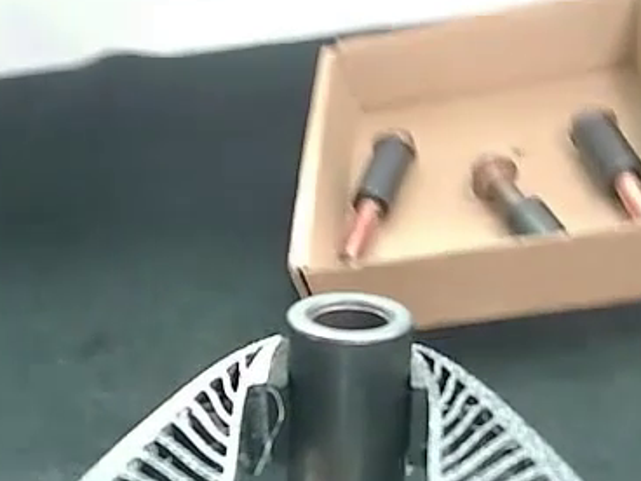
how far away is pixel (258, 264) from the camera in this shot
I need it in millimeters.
The range from the camera to pixel (258, 264) is 351 mm.
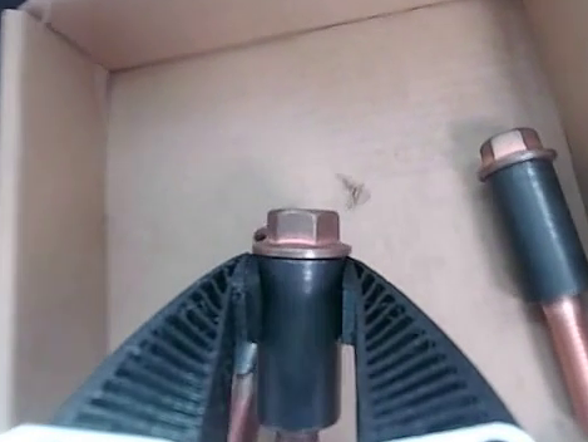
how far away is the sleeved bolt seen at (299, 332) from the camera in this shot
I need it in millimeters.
The range from the camera to the sleeved bolt seen at (299, 332) is 126 mm.
